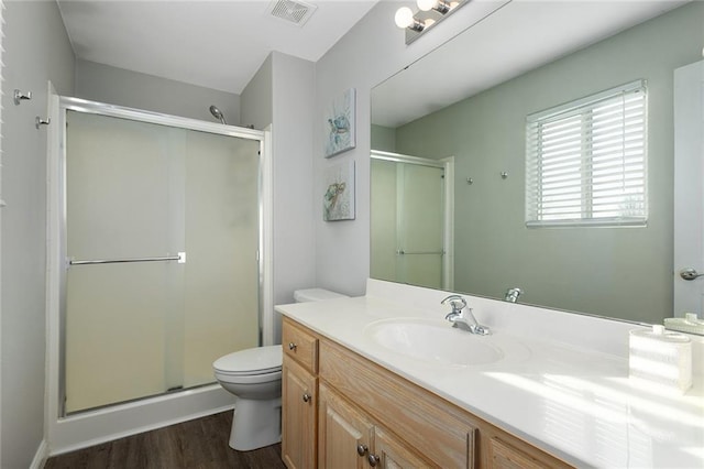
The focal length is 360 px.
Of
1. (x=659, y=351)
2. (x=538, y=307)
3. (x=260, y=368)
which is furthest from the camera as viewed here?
(x=260, y=368)

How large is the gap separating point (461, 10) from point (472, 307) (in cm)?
120

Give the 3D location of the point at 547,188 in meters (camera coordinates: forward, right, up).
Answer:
(1.16, 0.63, 0.15)

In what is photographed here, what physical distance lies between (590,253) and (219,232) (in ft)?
6.98

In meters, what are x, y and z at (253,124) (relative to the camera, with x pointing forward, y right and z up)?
(2.88, -0.79, 0.88)

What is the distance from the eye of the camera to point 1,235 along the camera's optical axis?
48.5 inches

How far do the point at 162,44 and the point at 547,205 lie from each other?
259cm

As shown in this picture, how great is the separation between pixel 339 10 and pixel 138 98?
1.84 meters

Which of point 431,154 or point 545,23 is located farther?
point 431,154

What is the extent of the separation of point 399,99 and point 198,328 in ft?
6.22

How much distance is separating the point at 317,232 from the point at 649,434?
2.14 meters

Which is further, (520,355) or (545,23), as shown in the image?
(545,23)

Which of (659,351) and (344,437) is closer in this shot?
(659,351)

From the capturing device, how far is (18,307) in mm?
1421

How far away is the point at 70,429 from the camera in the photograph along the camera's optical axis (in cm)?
192

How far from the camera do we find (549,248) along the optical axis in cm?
114

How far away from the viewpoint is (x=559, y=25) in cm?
112

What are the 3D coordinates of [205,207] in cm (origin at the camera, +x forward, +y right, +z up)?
(240, -99, 18)

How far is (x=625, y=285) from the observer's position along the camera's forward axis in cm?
95

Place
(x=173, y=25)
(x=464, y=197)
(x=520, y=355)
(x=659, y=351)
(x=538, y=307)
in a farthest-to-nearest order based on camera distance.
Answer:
(x=173, y=25)
(x=464, y=197)
(x=538, y=307)
(x=520, y=355)
(x=659, y=351)

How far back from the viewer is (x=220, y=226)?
2447 mm

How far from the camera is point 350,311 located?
1590mm

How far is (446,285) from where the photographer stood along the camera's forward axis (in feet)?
4.91
